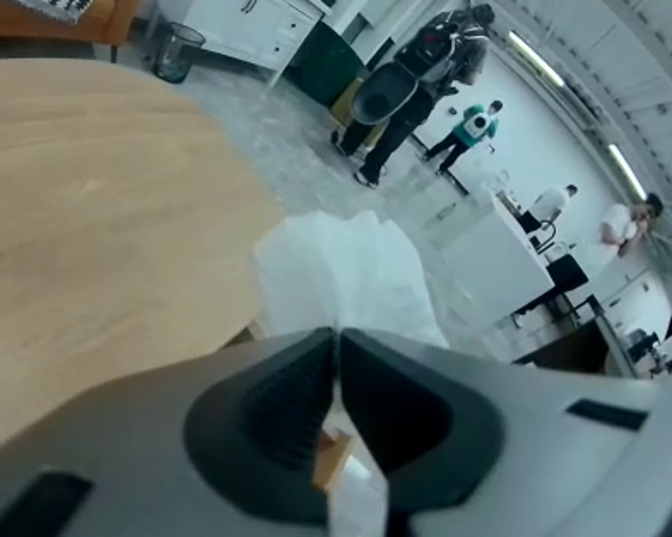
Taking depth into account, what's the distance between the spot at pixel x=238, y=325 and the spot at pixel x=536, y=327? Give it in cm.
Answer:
362.7 cm.
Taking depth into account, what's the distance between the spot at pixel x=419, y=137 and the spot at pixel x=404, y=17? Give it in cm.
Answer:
250.1 cm.
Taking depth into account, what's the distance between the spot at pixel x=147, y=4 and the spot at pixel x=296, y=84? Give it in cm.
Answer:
154.5 cm.
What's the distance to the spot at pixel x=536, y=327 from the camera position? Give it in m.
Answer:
2.764 m.
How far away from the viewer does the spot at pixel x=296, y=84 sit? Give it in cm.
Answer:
212.8 cm.
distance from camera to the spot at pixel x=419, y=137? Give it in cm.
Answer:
460.9 cm.
